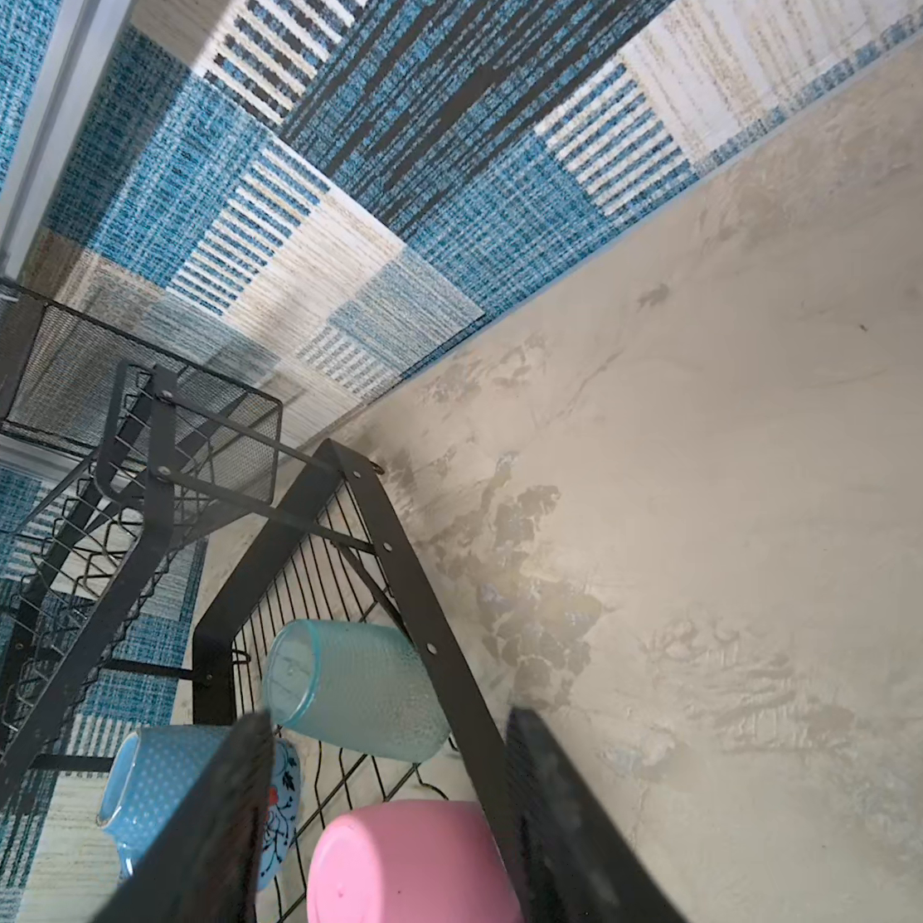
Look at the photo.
Along the approach vector, what's the offset from the TCP to the opaque pink cup in inches?
3.4 inches more.
Along the approach vector, what's the offset from the TCP to the blue mug in inches?
6.3 inches more.
For alignment with the blue mug, how much vertical motion in the tool frame does the gripper need in inches?
A correction of 9.3 inches down.
In the end effector's frame, what is the left/right and up/down move toward the opaque pink cup in inches?
You'd go 0.3 inches right and 7.9 inches down.
teleop check: sideways distance from claw to the blue mug in inches?
About 5.5 inches left, I think.
